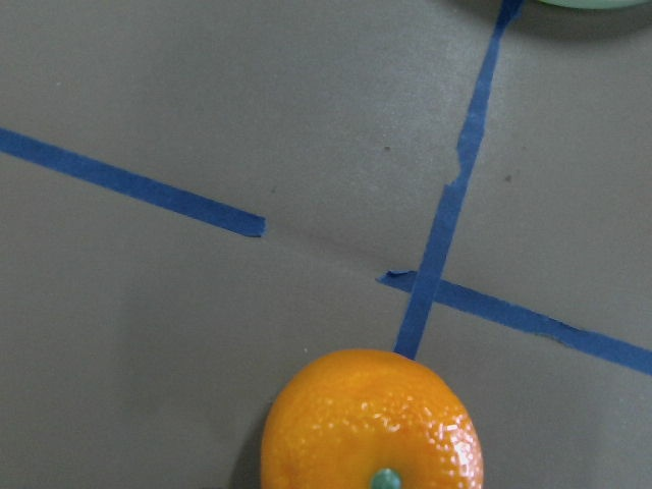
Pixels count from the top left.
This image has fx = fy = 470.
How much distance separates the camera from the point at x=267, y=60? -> 207 millimetres.
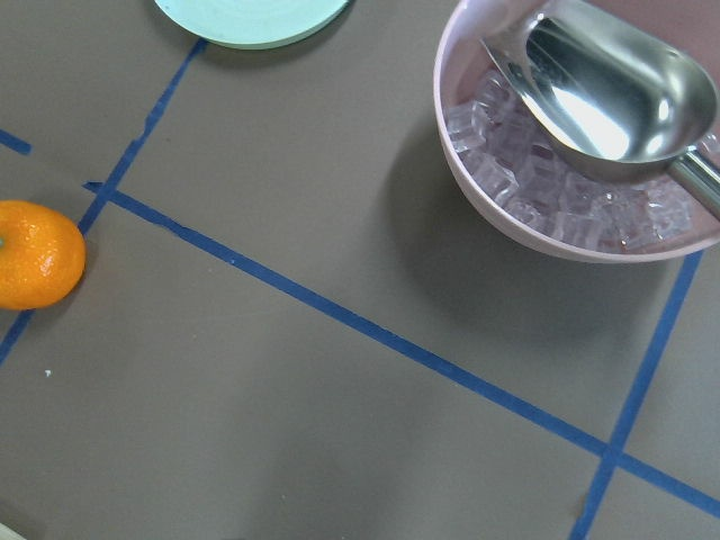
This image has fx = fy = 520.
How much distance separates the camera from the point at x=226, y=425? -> 352 millimetres.
